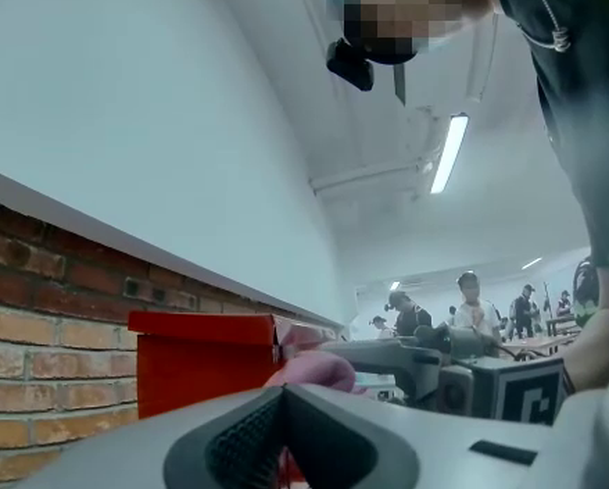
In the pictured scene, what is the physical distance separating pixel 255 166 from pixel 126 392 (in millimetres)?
887

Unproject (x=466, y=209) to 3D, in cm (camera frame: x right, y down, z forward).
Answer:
(251.9, -62.4, 292.4)

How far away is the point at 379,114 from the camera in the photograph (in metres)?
1.881

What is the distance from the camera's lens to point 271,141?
3.817ft

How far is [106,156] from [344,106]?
6.637ft

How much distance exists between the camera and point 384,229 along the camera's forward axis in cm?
326.9

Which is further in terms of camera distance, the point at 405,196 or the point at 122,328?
the point at 405,196

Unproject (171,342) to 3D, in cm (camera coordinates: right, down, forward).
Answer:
(-13.2, 9.4, 16.8)

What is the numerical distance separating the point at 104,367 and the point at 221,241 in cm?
40.1

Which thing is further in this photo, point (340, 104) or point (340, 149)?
point (340, 149)

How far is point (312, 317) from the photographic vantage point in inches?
58.64

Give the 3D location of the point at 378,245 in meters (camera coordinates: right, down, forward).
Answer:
(1.148, -0.007, 3.245)

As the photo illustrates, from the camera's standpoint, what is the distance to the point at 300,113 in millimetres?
1820

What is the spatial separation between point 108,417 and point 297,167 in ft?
5.988

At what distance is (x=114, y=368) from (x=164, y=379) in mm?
283

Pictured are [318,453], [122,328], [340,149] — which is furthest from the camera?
[340,149]

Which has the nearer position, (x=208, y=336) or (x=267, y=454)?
(x=267, y=454)

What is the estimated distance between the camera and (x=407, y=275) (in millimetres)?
3038

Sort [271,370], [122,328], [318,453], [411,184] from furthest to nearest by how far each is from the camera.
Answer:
[411,184]
[122,328]
[271,370]
[318,453]

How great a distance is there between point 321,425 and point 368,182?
230.9cm

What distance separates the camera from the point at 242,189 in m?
0.706

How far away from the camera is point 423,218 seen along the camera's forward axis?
10.375ft

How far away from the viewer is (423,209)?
3.139 m
